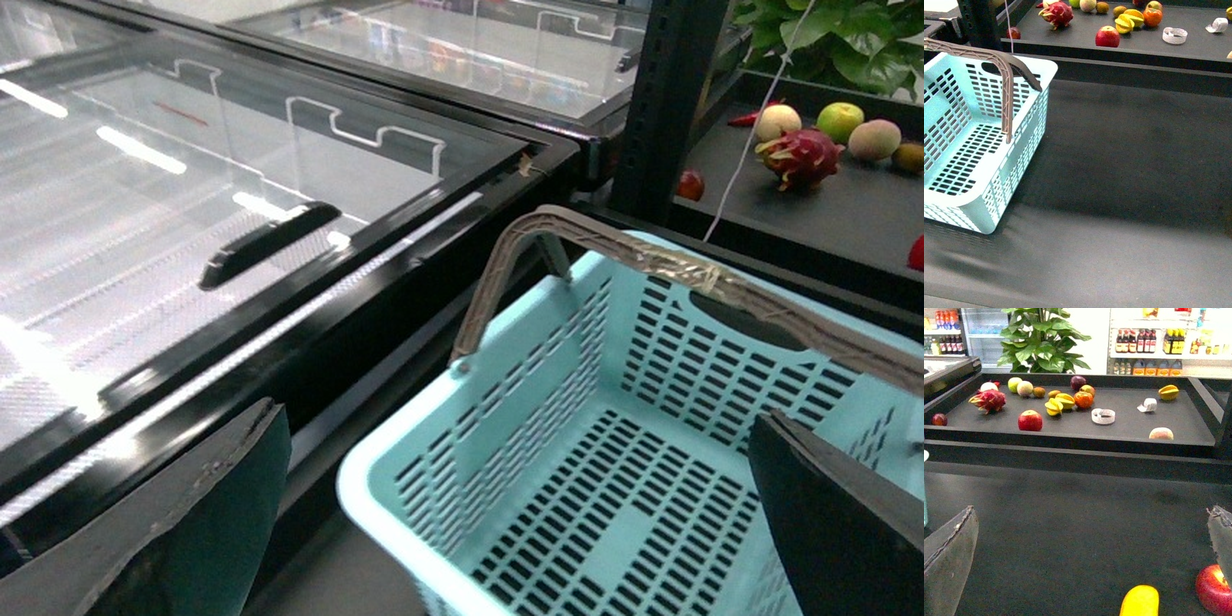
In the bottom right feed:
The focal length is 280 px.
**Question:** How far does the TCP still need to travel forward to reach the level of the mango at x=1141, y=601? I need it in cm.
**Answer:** around 20.0 centimetres

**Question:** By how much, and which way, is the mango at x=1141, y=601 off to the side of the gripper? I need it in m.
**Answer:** 0.119 metres right

